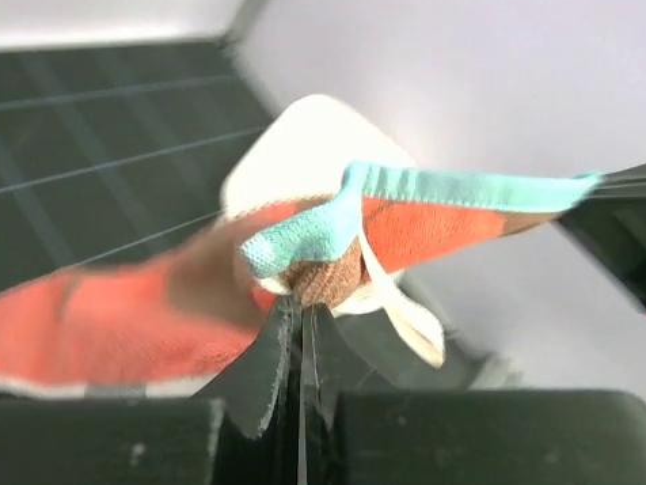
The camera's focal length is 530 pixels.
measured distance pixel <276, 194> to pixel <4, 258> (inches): 14.7
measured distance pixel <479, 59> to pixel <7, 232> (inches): 25.3
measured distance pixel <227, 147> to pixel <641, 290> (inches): 24.2
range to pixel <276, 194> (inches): 30.7
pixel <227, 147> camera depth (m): 0.785
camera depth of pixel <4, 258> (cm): 51.0
